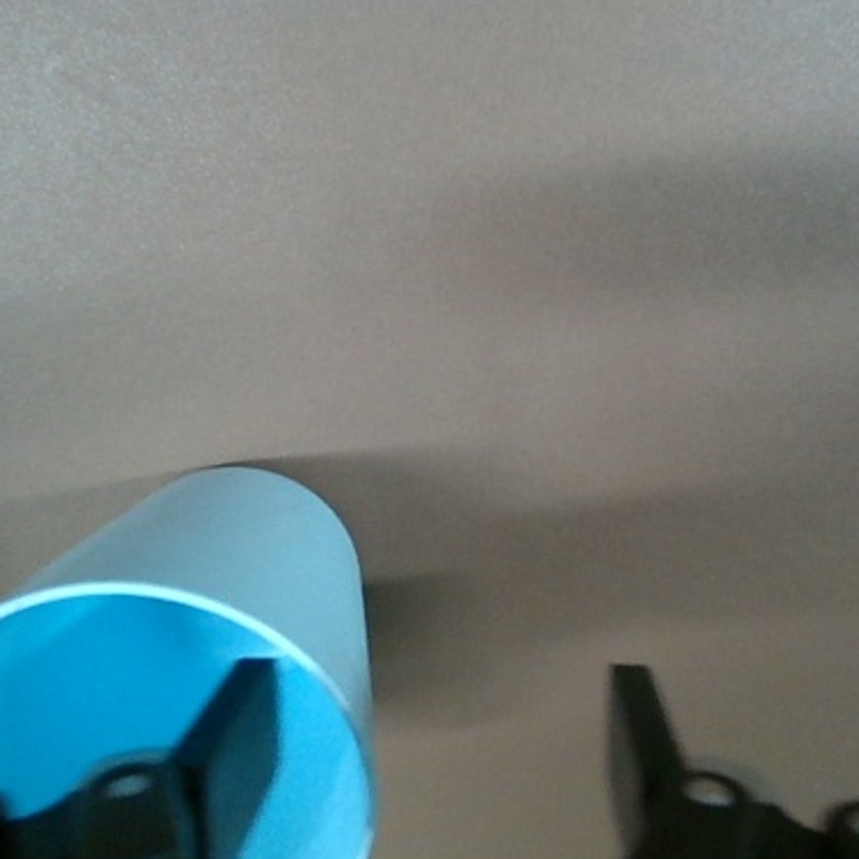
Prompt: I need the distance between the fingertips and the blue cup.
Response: about 3.1 inches

